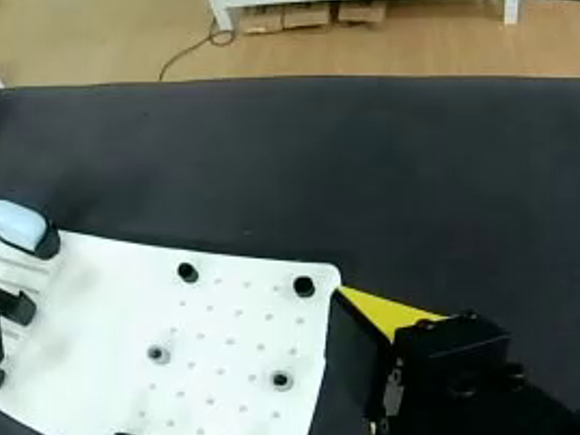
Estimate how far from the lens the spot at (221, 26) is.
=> Its depth is about 173.0 cm.
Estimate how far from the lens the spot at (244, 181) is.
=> Its depth is about 35.2 cm.
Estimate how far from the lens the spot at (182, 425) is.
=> Its depth is about 25.1 cm.
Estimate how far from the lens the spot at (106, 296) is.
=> Its depth is about 30.7 cm.
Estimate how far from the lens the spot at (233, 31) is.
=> Its depth is about 172.2 cm.
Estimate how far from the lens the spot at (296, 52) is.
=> Its depth is about 157.4 cm.
